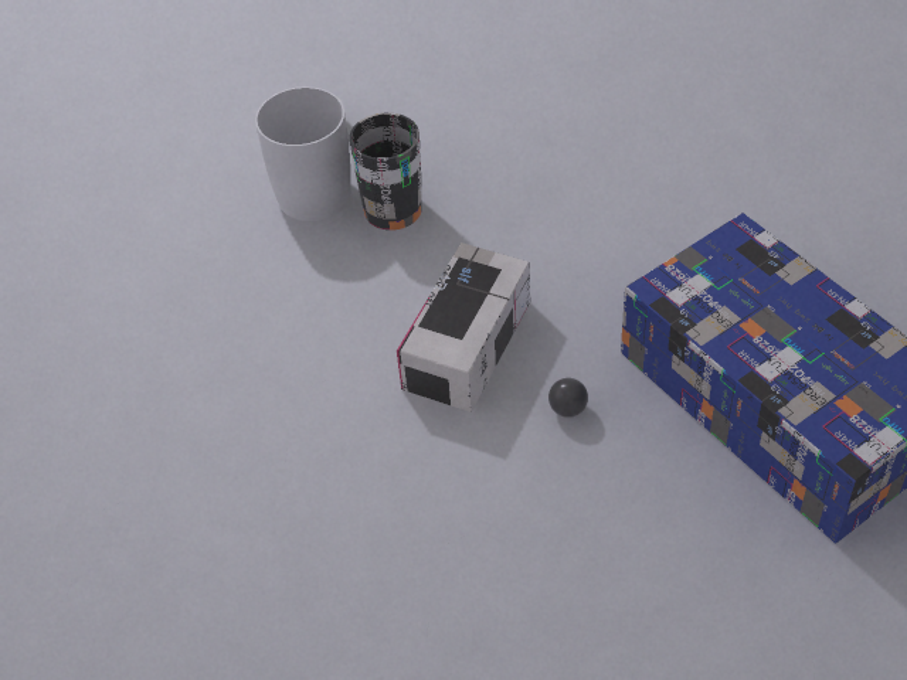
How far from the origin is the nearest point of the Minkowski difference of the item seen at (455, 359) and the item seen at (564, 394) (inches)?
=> ~1.8 inches
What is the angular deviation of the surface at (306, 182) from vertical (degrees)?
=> ~2 deg
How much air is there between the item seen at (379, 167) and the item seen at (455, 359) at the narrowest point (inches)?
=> ~2.8 inches
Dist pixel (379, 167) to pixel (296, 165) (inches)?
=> ~2.5 inches
